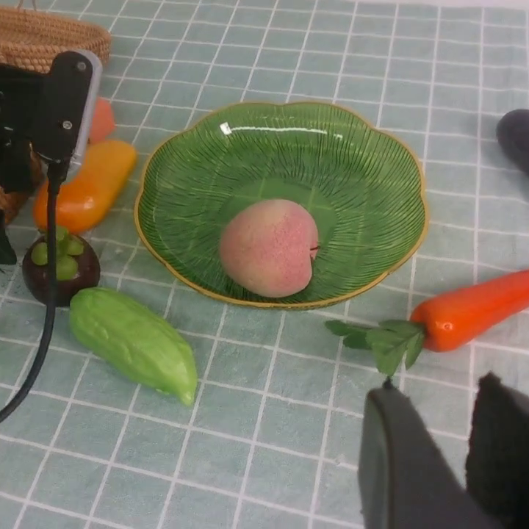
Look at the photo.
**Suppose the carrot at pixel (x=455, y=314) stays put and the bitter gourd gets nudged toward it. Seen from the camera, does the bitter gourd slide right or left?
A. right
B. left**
A

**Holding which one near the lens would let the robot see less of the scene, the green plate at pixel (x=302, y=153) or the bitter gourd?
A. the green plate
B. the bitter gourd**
A

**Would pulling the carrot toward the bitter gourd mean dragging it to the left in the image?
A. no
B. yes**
B

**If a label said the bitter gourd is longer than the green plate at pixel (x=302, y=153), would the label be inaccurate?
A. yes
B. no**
A

